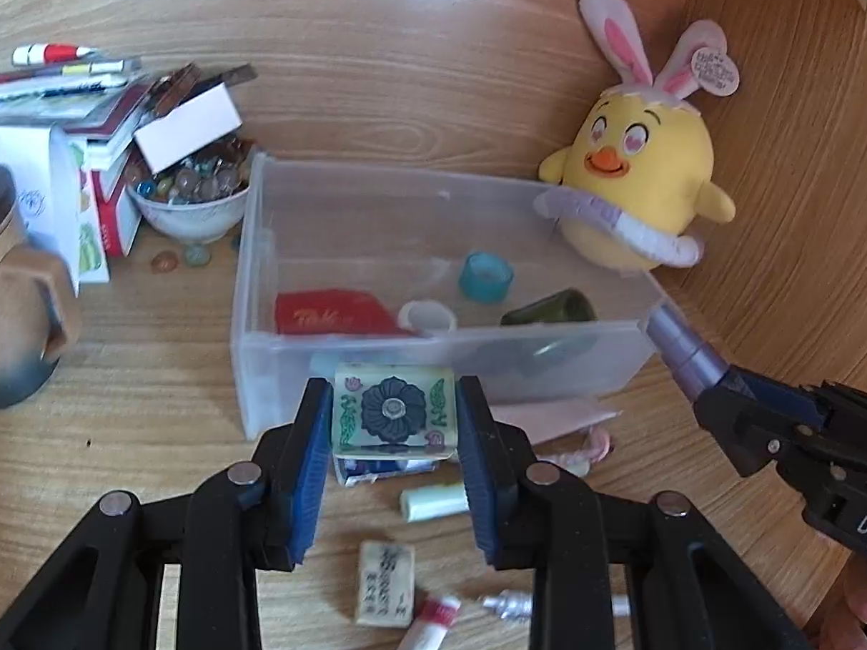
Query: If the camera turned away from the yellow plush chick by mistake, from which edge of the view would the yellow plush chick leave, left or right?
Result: right
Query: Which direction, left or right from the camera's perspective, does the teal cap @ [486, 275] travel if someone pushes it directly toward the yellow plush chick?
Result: right
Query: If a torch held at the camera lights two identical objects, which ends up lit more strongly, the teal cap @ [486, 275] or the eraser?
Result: the eraser
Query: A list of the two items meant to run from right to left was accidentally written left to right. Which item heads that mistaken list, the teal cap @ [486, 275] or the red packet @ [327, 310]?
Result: the red packet
